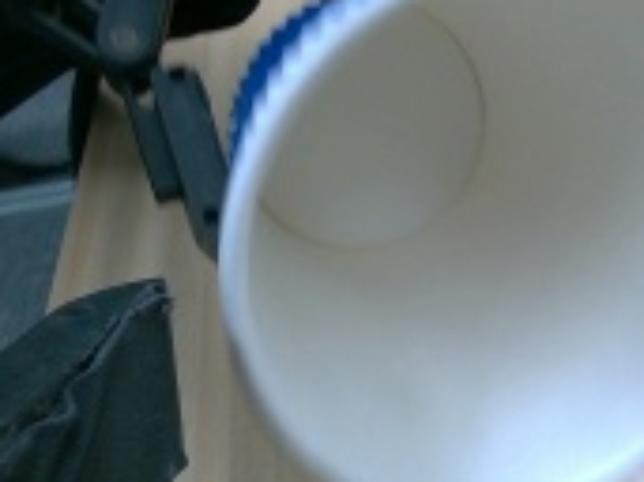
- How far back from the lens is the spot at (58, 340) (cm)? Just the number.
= 7.9
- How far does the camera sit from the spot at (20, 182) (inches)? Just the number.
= 59.4
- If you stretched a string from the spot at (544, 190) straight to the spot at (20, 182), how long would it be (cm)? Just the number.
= 146.8
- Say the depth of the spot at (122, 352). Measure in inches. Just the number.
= 3.1
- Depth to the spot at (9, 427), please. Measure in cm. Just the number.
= 6.5
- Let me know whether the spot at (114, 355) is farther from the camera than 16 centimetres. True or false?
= False.
